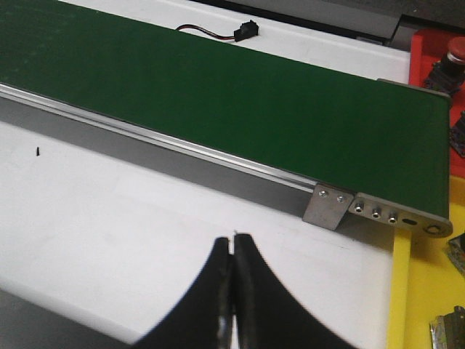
**How deep is the red-capped button relative to the fingertips, in the gripper's pointing direction? No need to be exact.**
13 inches

**How far should the fingers shift up or down, in the wrist frame, to be in line with the yellow tray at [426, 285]? No need to be exact.**
down 6 inches

**The red-capped button right of the gripper? True or false?**
true

**How deep is the yellow tray relative to the fingertips, in the gripper's pointing direction? No need to be exact.**
7 inches

**Does the robot need to move its hand up or down, as its camera sees things, to point at the red-capped button?**
up

**Find the left/right offset of the yellow tray relative to the tips of the gripper. No need to be exact.**
right 7 inches

